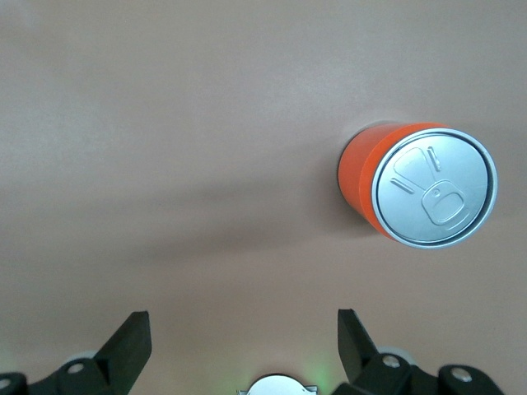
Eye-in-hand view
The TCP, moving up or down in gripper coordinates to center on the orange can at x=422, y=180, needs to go 0.05 m up.
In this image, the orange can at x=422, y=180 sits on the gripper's right.
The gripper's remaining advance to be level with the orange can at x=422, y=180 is 0.26 m.
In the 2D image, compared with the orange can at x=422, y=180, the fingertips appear lower.
